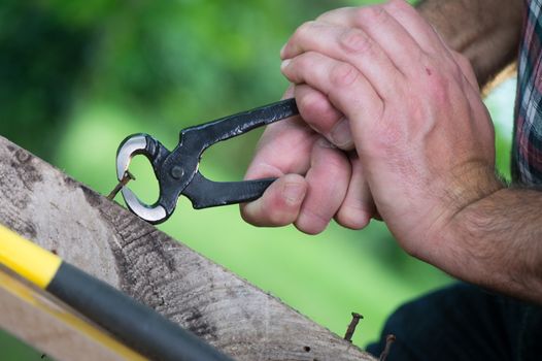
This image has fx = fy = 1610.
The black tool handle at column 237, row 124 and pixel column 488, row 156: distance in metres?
about 0.134 metres
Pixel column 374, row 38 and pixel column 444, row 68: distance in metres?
about 0.042 metres
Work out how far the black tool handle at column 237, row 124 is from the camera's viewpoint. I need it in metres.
about 0.847 metres
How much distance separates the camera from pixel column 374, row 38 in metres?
about 0.842 metres
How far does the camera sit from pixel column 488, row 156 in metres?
about 0.851 metres
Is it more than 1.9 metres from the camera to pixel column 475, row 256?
no
